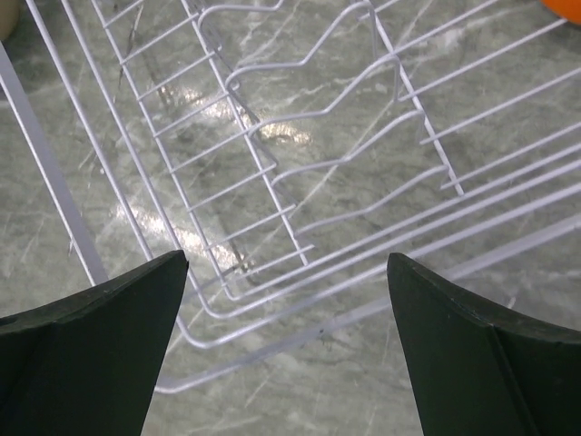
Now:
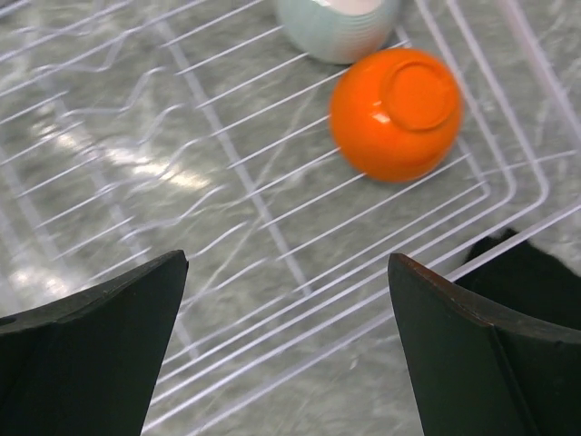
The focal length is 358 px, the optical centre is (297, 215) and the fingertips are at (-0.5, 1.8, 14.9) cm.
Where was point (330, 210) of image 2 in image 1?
[498, 87]
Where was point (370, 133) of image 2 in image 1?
out of view
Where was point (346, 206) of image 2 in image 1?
[522, 82]
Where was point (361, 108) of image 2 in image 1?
out of view
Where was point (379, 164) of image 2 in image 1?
out of view
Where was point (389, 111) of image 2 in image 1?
out of view
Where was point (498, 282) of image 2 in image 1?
out of view
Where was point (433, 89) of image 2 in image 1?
out of view
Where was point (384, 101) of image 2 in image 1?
out of view
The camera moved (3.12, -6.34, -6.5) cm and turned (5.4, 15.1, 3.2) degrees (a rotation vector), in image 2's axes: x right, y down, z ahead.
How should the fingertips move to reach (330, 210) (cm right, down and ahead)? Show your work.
In image 1: (498, 87)
Lens distortion: small
Without the rotation = (498, 87) rotated by (-5.4, -15.1, -3.2) degrees = (379, 127)
Parallax in y = 127 - 210 = -83 px
Pixels from centre = 127 - 215 = -88 px
Depth = (focal length · move down - pixels from centre · move ahead) / parallax = (358 · (-6.34) - (-88) · (-6.5)) / (-83) = (-2269.72 - 572) / (-83) = -2841.72 / (-83) = 34.2 cm
Right of the camera = (x - centre x) · depth / focal length = (330 - 297) · 34.2 / 358 = 3.2 cm
Down from the camera = (y - centre y) · depth / focal length = (210 - 215) · 34.2 / 358 = -0.5 cm
From the fingertips = (right, down, depth) - fingertips = (3.2, -0.5, 34.2) - (-0.5, 1.8, 14.9) = (3.7, -2.3, 19.3) cm
Would the fingertips close on that exact spot? no
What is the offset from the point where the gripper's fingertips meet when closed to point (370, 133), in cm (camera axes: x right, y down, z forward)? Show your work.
In image 1: out of view, so can't triangulate
Depth ≈ 28.3 cm
Right of the camera = (x - centre x) · depth / focal length = (370 - 297) · 28.3 / 358 = 5.8 cm
Down from the camera = (y - centre y) · depth / focal length = (133 - 215) · 28.3 / 358 = -6.5 cm
From the fingertips = (right, down, depth) - fingertips = (5.8, -6.5, 28.3) - (-0.5, 1.8, 14.9) = (6.3, -8.3, 13.4) cm
Would the fingertips close on that exact spot? no
